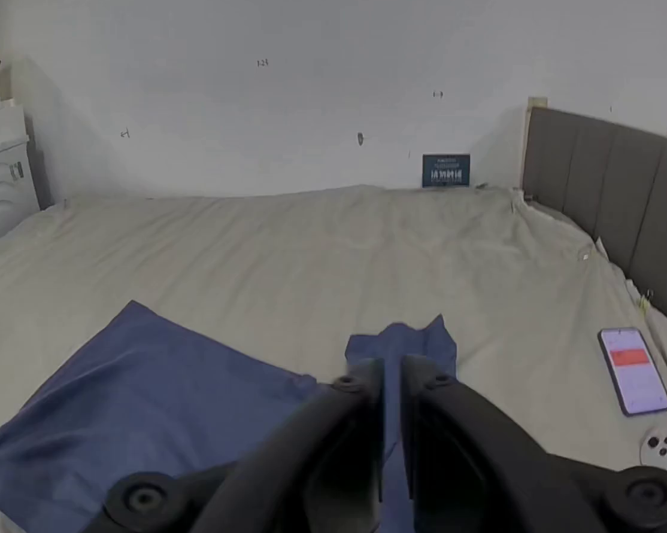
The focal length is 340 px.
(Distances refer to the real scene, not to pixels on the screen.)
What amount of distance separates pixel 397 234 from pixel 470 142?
1.817ft

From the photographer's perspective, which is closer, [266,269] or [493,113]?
[266,269]

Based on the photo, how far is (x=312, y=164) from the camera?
46.22 inches

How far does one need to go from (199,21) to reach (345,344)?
118.1cm

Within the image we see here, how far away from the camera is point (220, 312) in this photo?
59.3 cm

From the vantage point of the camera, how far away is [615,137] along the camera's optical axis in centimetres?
49.1

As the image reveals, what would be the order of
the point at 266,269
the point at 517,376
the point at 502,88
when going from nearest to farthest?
the point at 517,376 < the point at 266,269 < the point at 502,88

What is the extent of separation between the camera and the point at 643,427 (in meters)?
0.275

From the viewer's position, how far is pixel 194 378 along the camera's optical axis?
0.462 metres

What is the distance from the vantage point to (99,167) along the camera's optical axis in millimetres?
1273

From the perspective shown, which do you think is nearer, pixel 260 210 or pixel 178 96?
pixel 260 210

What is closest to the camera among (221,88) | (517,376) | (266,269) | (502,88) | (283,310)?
(517,376)

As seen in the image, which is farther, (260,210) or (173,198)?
(173,198)

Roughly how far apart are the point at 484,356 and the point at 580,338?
16.2 cm

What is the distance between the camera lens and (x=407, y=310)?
557 mm

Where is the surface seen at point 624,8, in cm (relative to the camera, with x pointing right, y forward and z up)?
(109.0, 68.9, 97.1)

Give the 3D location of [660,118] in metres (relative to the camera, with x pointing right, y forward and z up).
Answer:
(1.382, 0.880, 0.591)

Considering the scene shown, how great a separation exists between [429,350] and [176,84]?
4.037 feet

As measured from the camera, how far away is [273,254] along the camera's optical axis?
2.506 feet

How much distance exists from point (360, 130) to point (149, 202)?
0.825 m

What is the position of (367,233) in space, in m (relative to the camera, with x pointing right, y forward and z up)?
(0.082, 0.821, 0.080)

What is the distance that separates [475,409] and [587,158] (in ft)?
2.655

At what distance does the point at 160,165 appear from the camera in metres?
1.236
